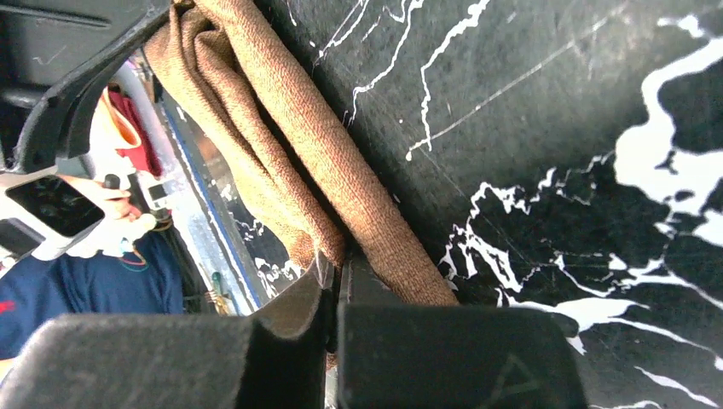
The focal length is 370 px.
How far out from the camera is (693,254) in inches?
2.40

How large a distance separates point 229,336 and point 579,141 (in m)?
0.068

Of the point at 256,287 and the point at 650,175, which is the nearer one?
the point at 650,175

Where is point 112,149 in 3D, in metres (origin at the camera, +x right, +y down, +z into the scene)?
(-0.527, -0.124, 0.771)

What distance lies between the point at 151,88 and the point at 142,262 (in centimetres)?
76.0

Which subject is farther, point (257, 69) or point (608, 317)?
point (257, 69)

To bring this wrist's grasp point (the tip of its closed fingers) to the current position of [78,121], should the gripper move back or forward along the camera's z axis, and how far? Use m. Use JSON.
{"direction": "forward", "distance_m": 0.058}

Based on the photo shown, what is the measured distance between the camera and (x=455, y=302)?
0.379 feet

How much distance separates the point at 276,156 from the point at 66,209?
7.09 inches

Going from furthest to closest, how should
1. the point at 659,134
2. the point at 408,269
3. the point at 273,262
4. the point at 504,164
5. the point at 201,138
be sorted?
1. the point at 201,138
2. the point at 273,262
3. the point at 408,269
4. the point at 504,164
5. the point at 659,134

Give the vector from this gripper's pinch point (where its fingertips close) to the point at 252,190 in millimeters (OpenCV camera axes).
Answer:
(-40, -25, 11)

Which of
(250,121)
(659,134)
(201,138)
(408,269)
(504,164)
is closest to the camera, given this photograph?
(659,134)

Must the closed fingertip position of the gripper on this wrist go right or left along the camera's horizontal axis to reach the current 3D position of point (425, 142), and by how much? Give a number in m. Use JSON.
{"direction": "right", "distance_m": 0.025}

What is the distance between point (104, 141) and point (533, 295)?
2.863ft

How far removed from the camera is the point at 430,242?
0.117 meters

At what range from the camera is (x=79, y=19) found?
167 millimetres

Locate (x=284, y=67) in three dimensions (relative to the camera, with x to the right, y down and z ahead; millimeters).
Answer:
(-26, -48, 125)

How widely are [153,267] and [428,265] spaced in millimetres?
1073

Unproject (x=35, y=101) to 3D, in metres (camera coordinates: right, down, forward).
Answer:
(-0.159, -0.052, 0.177)

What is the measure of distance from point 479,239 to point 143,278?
42.70 inches

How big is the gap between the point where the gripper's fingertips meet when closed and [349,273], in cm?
3.9

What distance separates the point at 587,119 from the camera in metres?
0.066

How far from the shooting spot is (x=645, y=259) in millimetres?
67

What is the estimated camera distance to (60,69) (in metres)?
0.178

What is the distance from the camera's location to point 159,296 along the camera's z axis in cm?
98.6

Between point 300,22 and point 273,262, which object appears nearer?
point 300,22

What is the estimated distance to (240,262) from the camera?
39.8 centimetres
